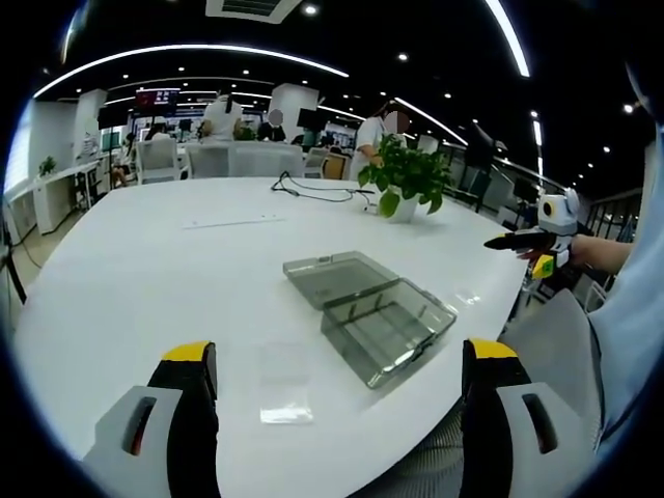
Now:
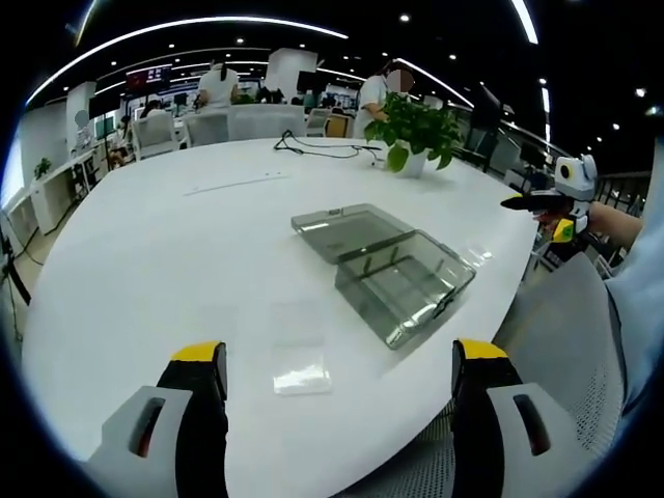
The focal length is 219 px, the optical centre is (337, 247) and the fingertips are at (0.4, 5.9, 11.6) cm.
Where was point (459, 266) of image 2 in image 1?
[441, 312]
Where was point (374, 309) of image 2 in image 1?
[355, 353]
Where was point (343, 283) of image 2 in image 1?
[328, 328]
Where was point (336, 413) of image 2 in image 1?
[317, 444]
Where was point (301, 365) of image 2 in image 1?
[286, 401]
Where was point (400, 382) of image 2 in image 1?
[379, 418]
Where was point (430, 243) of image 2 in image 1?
[413, 290]
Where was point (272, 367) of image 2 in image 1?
[259, 400]
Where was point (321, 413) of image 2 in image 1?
[303, 444]
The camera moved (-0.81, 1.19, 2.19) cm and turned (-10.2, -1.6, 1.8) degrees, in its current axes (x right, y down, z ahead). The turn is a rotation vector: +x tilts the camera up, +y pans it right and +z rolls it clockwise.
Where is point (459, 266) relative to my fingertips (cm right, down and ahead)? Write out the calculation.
In image 1: (441, 312)
Lens distortion: too large to triangulate
Depth by eye ≈ 27.2 cm
Right of the camera ≈ 17.0 cm
Down from the camera ≈ 2.6 cm
From the fingertips = (right, down, depth) - fingertips = (17.0, 2.6, 27.2) - (0.4, 5.9, 11.6) = (16.6, -3.3, 15.6) cm
Between the fingers? no
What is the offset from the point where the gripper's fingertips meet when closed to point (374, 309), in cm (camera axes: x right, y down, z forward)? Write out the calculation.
In image 1: (355, 353)
Lens distortion: too large to triangulate
Depth by eye ≈ 20.6 cm
Right of the camera ≈ 3.6 cm
Down from the camera ≈ 6.1 cm
From the fingertips = (right, down, depth) - fingertips = (3.6, 6.1, 20.6) - (0.4, 5.9, 11.6) = (3.2, 0.2, 9.0) cm
Between the fingers? no
